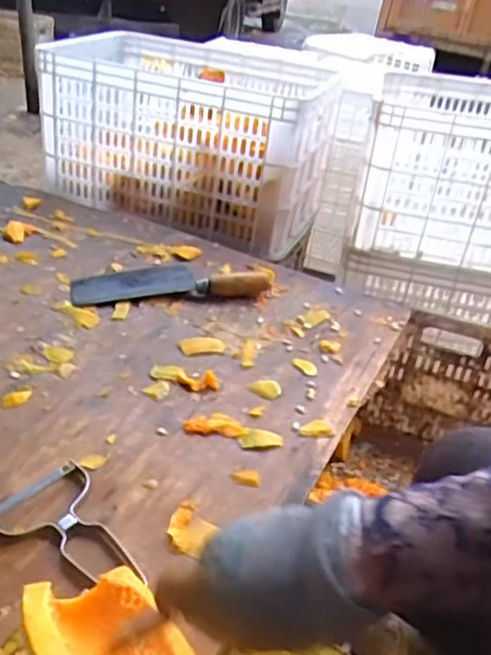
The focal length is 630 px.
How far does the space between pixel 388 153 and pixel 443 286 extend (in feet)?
0.924

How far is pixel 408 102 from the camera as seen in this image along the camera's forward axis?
1421 millimetres

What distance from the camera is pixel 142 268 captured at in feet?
3.048

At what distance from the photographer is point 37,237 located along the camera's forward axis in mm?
961

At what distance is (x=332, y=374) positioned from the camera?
0.765 metres

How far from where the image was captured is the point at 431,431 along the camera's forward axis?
1.222 metres

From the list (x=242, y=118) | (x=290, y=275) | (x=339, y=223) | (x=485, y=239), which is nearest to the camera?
(x=290, y=275)

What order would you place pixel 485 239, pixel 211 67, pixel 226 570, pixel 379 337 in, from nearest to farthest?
pixel 226 570
pixel 379 337
pixel 485 239
pixel 211 67

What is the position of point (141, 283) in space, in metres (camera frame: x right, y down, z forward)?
(-0.147, -0.062, 0.882)

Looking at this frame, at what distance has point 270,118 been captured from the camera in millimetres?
1030

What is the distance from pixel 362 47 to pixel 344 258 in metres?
1.187

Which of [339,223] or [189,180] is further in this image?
[339,223]

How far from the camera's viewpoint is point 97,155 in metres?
1.183

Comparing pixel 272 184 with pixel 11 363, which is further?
pixel 272 184

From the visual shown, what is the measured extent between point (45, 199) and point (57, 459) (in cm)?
63.6

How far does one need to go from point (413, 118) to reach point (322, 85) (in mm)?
309

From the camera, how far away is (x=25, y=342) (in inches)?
29.16

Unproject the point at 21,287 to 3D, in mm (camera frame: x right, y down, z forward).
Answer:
(-303, -54, 836)

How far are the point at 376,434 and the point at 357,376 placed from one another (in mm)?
546

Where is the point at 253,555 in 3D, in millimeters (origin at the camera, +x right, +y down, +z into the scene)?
(4, 126, 354)

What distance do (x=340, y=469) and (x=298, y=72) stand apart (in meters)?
0.806

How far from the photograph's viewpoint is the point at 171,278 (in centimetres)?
89.8

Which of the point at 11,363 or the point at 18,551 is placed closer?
the point at 18,551
